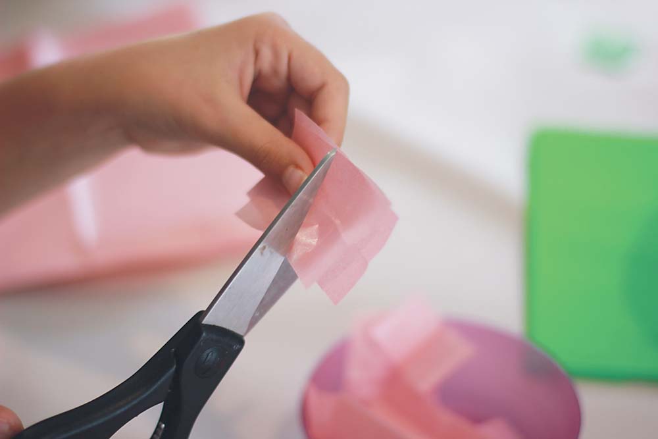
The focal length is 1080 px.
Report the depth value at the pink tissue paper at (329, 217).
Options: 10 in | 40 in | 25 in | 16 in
16 in
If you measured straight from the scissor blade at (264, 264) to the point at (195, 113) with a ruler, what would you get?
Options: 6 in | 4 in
4 in
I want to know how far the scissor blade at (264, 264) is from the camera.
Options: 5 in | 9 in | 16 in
16 in
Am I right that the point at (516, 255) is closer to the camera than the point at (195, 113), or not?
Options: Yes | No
No
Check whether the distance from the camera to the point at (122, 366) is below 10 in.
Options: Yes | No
No
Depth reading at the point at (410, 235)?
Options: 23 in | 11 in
23 in
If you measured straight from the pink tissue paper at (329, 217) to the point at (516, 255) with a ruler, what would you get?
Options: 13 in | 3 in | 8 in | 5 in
8 in
